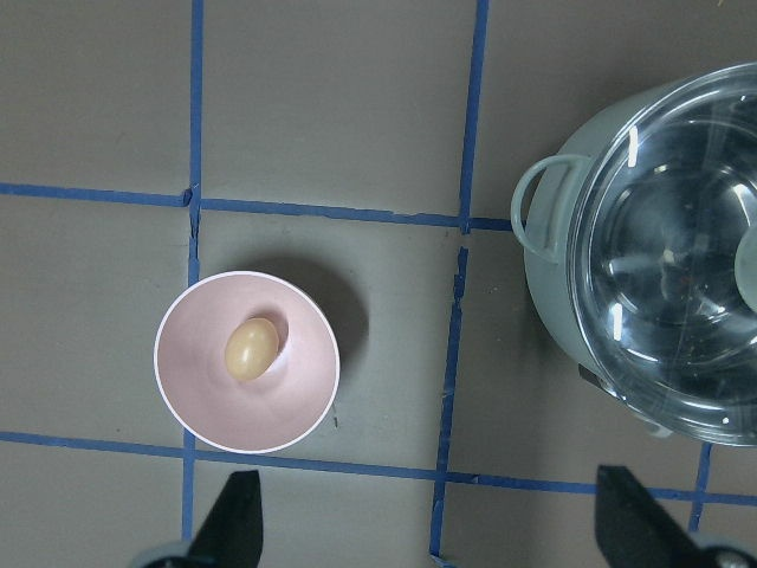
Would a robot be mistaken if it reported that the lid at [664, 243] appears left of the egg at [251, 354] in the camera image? Yes.
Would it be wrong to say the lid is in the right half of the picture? No.
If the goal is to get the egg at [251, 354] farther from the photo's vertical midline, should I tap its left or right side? Right.
